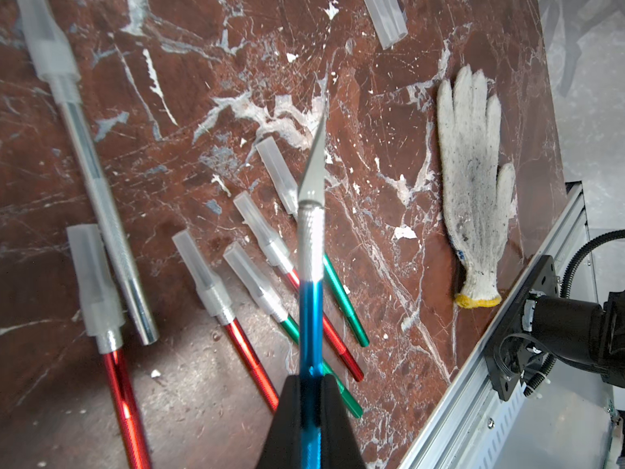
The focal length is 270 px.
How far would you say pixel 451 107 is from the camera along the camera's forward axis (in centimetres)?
25.3

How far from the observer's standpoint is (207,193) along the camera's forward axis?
13.7 cm

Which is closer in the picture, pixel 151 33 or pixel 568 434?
pixel 151 33

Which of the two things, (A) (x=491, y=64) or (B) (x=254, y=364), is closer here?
(B) (x=254, y=364)

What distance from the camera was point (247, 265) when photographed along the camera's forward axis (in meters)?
0.140

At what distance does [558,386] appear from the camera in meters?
0.426

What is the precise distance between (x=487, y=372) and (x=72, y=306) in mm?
365

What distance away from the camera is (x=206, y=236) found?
13.7 cm

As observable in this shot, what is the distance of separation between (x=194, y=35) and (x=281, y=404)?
0.156m

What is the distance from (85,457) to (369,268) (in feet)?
0.572

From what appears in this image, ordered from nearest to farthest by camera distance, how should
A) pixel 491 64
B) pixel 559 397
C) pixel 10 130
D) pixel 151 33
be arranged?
pixel 10 130, pixel 151 33, pixel 491 64, pixel 559 397

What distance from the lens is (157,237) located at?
0.411 ft

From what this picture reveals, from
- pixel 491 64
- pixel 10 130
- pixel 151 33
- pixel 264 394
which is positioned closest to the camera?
pixel 10 130

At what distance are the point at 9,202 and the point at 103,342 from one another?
59 millimetres

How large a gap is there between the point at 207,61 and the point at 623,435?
1.068 meters

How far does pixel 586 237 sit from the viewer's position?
0.516 m

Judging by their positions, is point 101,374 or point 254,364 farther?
point 254,364

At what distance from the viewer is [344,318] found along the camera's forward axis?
0.187 metres

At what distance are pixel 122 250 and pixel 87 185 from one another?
2.7 cm

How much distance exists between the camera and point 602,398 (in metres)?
0.581

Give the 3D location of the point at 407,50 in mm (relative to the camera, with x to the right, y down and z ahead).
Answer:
(79, -143, 227)

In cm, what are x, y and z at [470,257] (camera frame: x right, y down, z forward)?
(15.0, 2.0, 26.0)

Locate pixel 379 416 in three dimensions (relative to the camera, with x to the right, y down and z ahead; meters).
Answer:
(0.051, 0.129, 0.208)
